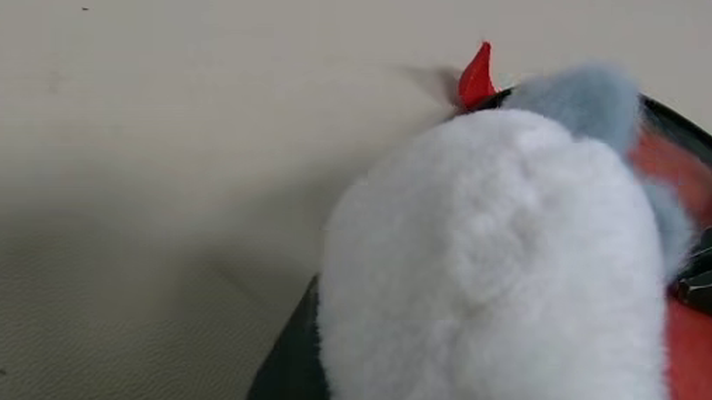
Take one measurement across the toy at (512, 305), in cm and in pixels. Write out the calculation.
Real size ≈ 4.1 cm
Opposite edges: (319, 305), (664, 305)
Size in pixels = 664 − 319 = 345 px
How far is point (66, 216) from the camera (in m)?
0.11
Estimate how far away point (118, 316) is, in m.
0.10
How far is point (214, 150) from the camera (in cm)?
13.5
